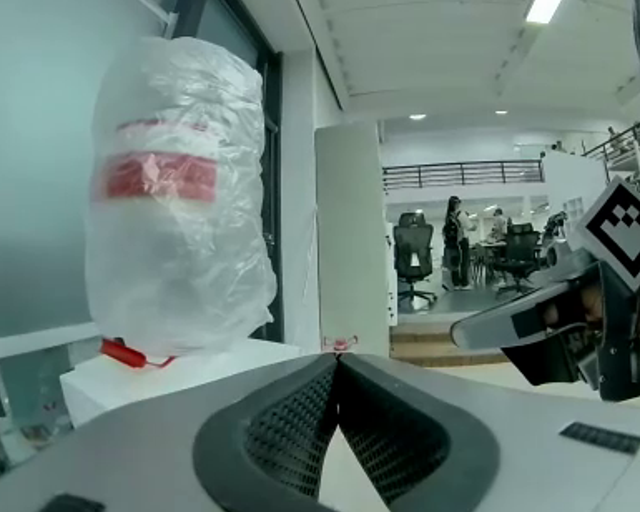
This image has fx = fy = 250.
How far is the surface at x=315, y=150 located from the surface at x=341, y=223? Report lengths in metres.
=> 0.574
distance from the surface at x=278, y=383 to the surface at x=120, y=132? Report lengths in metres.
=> 0.350
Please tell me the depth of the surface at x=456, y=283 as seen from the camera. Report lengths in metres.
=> 3.979
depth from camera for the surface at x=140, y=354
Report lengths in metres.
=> 0.282
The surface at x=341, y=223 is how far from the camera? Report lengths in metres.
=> 1.633
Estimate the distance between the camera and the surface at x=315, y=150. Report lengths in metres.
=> 1.697
